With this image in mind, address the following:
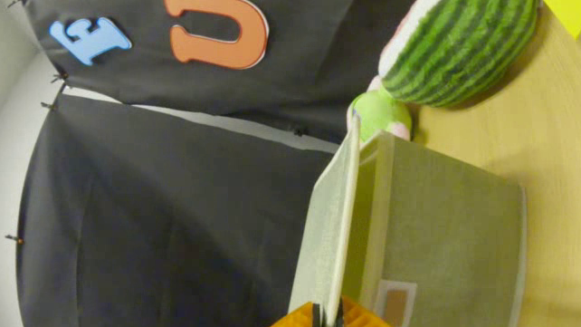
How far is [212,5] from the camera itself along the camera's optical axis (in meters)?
0.59

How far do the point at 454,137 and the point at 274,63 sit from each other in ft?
1.75

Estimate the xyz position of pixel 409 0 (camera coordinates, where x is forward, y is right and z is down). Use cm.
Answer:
(46.2, 22.4, -38.5)

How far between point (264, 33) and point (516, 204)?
66.6cm

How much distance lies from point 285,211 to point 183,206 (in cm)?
38.5

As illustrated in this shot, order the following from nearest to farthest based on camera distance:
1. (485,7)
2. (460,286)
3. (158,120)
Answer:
1. (460,286)
2. (485,7)
3. (158,120)

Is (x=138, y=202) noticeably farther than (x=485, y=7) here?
Yes

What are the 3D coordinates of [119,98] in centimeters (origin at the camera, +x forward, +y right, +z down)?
(105.6, -73.1, -32.6)

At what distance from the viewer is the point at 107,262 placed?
917 mm

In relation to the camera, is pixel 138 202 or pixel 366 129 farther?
pixel 138 202

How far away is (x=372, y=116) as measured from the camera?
19.31 inches

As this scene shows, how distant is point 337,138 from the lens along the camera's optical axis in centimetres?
103.4

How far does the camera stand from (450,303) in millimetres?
162

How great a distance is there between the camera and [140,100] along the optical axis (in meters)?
1.05

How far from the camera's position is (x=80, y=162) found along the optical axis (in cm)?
102.5

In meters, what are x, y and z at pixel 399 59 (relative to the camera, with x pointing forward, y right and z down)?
(0.324, 0.131, -0.152)

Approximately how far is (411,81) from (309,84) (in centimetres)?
48.8

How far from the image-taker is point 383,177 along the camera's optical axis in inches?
7.44

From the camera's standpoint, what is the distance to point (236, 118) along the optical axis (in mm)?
1056

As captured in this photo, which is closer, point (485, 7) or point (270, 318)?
point (485, 7)

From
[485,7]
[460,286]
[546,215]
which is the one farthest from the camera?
[485,7]

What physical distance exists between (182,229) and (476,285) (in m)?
1.01

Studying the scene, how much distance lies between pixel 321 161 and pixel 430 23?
0.83m
